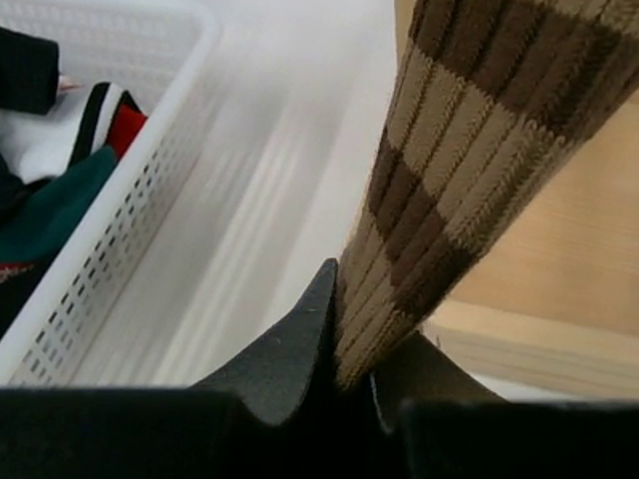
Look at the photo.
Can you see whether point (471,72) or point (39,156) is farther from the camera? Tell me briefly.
Probably point (39,156).

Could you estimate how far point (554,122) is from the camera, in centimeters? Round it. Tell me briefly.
That's 6cm.

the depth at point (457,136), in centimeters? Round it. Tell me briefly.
I'd say 7cm.

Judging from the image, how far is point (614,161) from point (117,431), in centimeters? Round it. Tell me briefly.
They're about 42cm apart.

